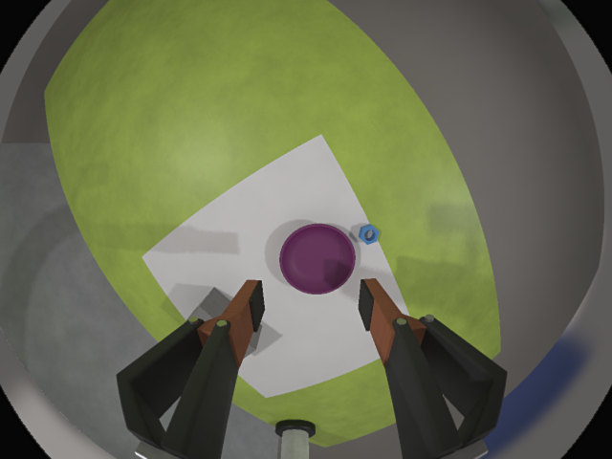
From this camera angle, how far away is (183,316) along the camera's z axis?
259 millimetres

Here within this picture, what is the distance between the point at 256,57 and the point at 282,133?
105mm

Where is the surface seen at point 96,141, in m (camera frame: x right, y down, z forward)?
(-0.329, -0.139, 0.197)

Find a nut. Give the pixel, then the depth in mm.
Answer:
[373, 234], 231 mm

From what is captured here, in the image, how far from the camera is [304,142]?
0.696ft

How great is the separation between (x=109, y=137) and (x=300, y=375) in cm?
47.2

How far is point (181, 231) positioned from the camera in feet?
0.759

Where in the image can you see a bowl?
(317, 258)

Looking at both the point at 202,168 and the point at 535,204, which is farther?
the point at 535,204

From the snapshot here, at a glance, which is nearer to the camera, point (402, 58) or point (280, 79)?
point (280, 79)

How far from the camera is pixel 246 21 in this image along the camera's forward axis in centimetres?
17.1

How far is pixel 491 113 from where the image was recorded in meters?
0.788

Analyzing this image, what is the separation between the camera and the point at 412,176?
221mm

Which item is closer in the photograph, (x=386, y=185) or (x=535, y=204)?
(x=386, y=185)

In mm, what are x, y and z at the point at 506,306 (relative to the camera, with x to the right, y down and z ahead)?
(1611, 619, 1094)

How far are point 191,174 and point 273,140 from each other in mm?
103

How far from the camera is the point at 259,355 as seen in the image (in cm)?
27.4

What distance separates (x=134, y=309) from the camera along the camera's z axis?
0.852 ft

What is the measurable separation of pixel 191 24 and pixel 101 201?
0.957ft
